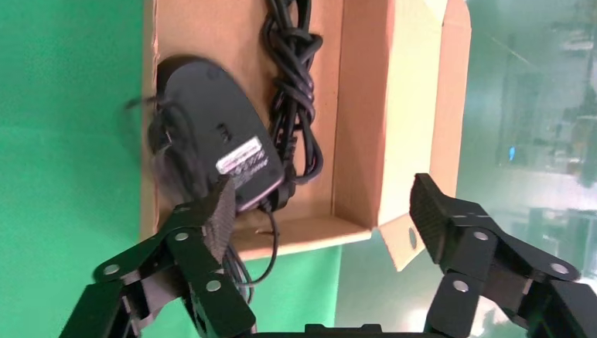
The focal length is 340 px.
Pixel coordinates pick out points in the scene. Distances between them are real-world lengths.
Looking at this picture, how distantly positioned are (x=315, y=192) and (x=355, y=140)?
0.06 meters

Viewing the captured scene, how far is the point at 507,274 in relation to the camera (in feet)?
0.33

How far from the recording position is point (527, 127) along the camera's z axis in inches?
22.91

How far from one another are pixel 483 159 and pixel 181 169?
1.498 ft

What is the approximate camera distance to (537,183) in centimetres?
64.1

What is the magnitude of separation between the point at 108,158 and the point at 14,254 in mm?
68

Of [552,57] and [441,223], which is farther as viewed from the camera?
[552,57]

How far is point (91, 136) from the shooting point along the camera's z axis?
7.76 inches

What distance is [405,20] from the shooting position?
0.28 meters

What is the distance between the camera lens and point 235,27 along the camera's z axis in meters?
0.23

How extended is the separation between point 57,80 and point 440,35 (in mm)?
369

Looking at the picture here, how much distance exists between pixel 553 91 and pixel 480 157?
0.31 m

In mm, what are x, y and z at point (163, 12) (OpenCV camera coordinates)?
(-82, -94, 205)

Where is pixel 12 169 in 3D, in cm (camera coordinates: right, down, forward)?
(-15.0, 0.0, 17.8)

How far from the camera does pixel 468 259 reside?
9.5cm

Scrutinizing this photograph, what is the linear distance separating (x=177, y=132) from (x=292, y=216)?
0.13 metres

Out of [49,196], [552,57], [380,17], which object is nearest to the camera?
[49,196]

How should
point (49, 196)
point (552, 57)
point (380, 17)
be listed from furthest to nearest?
point (552, 57) → point (380, 17) → point (49, 196)

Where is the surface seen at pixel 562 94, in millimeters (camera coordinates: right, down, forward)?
(541, -152, 679)

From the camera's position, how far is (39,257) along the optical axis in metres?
0.19

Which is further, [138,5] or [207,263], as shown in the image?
[138,5]

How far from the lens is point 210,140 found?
204mm
